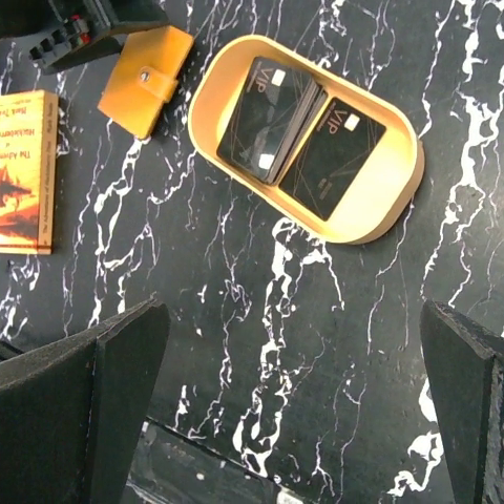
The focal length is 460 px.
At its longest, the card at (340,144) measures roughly 83 millimetres.
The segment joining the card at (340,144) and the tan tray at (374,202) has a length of 54 millimetres.
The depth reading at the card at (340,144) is 353 millimetres.
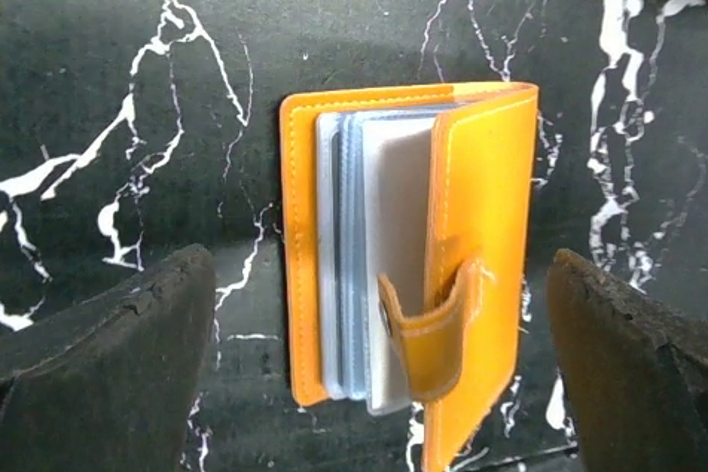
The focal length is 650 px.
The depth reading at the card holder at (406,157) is 181 millimetres.
